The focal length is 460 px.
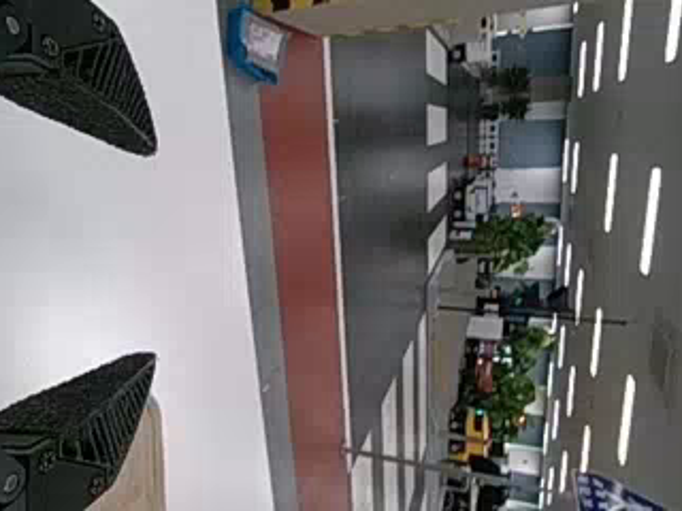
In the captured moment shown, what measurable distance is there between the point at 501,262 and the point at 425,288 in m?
2.488

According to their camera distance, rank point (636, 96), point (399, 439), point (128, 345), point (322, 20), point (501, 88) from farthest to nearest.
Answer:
1. point (501, 88)
2. point (636, 96)
3. point (399, 439)
4. point (322, 20)
5. point (128, 345)

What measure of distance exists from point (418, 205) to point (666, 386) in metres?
3.326

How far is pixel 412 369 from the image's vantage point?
19.445 feet

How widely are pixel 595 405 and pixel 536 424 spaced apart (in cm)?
555.7

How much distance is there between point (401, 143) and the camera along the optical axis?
4949 millimetres

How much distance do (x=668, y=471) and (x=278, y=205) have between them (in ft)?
16.227

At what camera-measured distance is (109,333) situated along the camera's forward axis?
340 millimetres

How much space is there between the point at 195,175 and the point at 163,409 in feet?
0.691

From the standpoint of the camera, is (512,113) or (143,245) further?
(512,113)

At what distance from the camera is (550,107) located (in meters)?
13.119

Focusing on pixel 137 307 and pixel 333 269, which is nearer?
pixel 137 307

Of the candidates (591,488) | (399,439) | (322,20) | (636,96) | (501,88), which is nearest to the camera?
(322,20)

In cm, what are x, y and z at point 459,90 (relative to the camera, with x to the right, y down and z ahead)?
(247.5, -346.5, 969.2)

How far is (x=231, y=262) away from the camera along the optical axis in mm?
486

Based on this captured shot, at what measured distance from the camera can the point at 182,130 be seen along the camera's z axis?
404mm

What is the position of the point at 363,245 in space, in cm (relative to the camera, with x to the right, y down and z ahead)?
(18.0, -7.8, 376.2)

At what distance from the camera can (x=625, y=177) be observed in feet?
22.306

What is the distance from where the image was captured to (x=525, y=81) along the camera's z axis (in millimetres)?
13185

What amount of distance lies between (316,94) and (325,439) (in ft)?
7.203

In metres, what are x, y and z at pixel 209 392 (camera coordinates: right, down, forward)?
(-0.131, 0.138, 0.459)

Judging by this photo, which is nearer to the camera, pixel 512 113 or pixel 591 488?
pixel 591 488

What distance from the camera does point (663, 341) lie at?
4.860 m
